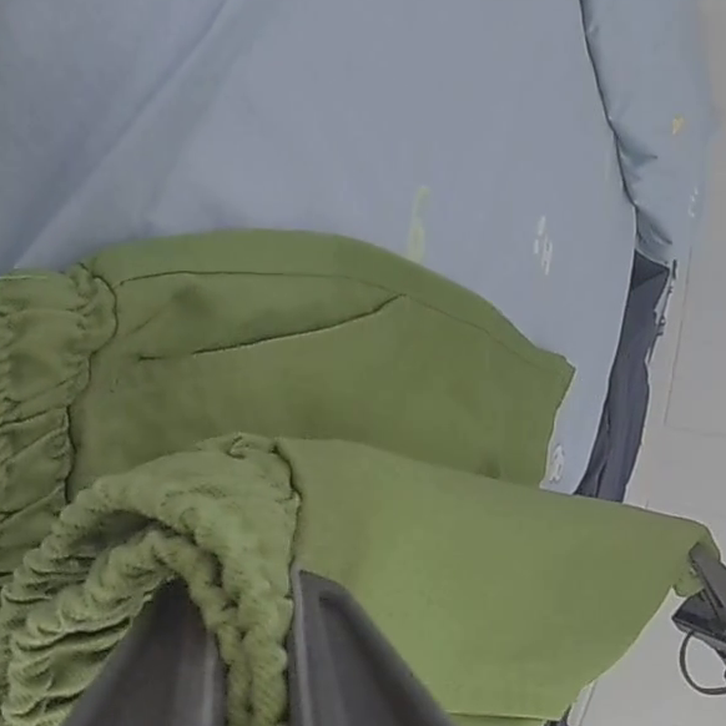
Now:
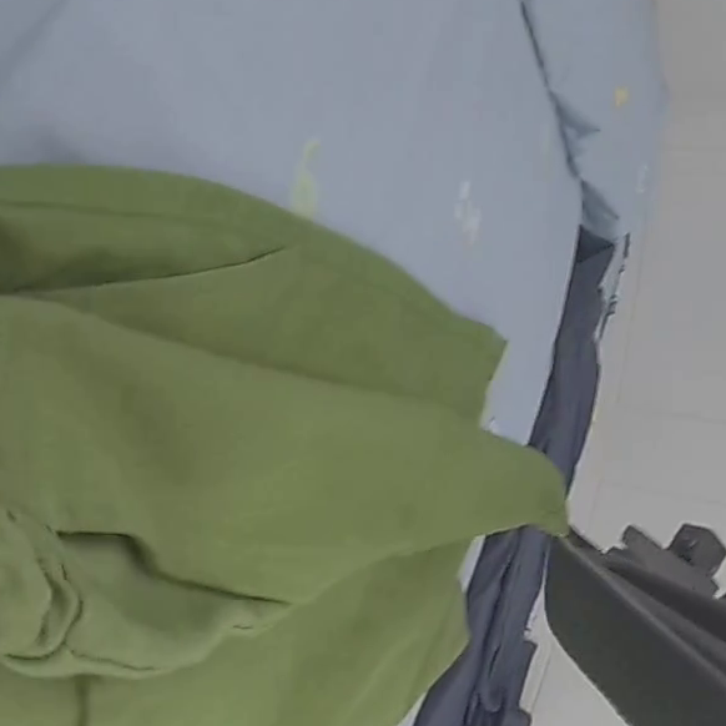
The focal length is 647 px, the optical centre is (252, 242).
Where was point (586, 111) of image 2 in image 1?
[644, 140]
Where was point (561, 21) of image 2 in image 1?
[624, 54]
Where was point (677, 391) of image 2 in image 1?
out of view
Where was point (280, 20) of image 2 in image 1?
[397, 76]
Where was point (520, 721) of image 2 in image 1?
out of view
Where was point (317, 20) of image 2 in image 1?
[426, 73]
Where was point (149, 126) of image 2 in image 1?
[296, 187]
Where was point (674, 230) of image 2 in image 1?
[721, 250]
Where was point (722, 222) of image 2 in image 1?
out of view
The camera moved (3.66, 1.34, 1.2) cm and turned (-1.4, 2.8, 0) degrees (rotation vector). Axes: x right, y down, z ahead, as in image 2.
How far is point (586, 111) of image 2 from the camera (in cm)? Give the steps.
In image 1: (644, 140)
Lens distortion: too large to triangulate
Depth ~ 63.4 cm
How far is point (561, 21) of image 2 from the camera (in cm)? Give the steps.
In image 1: (624, 54)
Lens distortion: too large to triangulate
Depth ~ 54.6 cm
